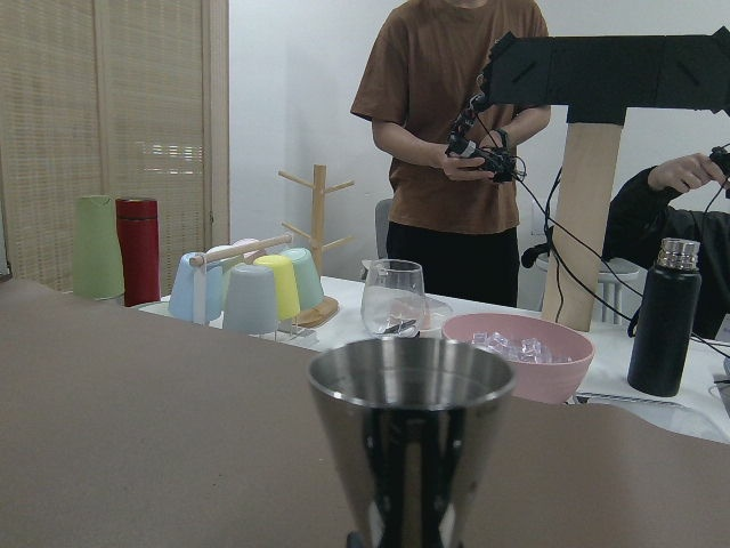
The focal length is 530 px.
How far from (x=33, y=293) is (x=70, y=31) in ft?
3.212

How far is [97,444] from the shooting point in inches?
15.31

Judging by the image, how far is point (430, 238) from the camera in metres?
1.503

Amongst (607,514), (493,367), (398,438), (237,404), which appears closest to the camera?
(398,438)

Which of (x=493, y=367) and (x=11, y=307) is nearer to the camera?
(x=493, y=367)

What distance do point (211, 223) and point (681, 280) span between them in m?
1.654

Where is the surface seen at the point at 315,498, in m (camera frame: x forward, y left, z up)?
(0.346, 0.033, -0.144)

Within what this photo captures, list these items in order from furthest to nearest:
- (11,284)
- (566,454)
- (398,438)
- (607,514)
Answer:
1. (11,284)
2. (566,454)
3. (607,514)
4. (398,438)

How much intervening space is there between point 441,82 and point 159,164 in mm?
966

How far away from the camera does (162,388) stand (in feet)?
1.580

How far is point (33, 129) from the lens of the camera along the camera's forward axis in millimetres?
1300

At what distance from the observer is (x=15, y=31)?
1212mm

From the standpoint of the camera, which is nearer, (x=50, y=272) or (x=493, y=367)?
(x=493, y=367)

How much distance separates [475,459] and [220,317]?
696 millimetres

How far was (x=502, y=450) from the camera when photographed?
0.413m

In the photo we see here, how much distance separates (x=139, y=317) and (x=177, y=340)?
9.6cm

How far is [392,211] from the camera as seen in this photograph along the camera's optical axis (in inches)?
61.79

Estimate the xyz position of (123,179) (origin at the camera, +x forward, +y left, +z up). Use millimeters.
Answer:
(1630, 743, 299)

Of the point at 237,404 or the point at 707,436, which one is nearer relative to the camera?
the point at 237,404

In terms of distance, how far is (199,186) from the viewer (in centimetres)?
192.9

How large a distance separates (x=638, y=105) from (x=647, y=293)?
37.4 centimetres

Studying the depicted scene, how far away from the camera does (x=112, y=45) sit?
1518 millimetres

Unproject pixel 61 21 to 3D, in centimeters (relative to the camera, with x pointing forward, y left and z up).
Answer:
(134.3, 77.6, 65.2)
